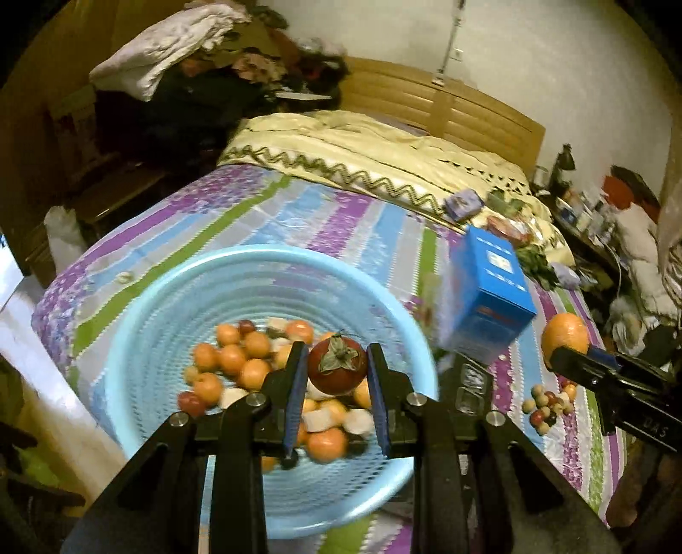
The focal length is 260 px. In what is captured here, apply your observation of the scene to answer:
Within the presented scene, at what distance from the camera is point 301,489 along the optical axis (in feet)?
0.699

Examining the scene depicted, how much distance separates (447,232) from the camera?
0.726 meters

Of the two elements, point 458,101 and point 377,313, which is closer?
point 377,313

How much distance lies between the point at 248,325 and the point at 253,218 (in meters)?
0.315

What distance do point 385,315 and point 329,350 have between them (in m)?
0.216

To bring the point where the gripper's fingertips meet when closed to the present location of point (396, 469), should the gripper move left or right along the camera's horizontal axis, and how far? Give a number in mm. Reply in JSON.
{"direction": "right", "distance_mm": 47}

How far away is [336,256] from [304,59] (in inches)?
57.75

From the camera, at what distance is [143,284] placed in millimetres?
376

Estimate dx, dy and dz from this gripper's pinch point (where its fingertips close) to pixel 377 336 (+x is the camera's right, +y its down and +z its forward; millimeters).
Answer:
(48, 34, 206)

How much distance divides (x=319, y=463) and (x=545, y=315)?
25.39 inches

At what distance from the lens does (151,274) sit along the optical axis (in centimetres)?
39.9

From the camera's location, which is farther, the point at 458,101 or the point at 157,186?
the point at 458,101

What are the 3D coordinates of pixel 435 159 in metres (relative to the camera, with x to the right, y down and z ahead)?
(0.448, -0.590, 1.079)

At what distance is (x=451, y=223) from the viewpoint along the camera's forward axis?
747 mm

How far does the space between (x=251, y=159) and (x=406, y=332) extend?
82.5 centimetres

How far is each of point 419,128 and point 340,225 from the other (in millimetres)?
1300

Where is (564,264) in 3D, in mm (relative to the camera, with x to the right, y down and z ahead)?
(825, -72, 701)

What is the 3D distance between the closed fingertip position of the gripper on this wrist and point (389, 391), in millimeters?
49

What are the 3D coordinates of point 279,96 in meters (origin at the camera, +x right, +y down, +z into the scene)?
(-0.339, -1.045, 1.157)

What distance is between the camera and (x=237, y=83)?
920 millimetres

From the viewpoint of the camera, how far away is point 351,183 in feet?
2.550

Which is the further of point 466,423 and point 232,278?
point 232,278

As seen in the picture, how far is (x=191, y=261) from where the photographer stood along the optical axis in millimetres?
305

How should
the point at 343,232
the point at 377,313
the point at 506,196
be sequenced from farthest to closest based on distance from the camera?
the point at 506,196 > the point at 343,232 > the point at 377,313

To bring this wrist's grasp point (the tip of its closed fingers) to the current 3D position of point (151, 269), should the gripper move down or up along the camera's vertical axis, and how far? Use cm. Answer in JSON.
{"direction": "up", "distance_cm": 6.2}

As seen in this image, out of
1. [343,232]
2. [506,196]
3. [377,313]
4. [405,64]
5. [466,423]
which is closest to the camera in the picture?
[466,423]

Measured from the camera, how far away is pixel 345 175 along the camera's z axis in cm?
77.5
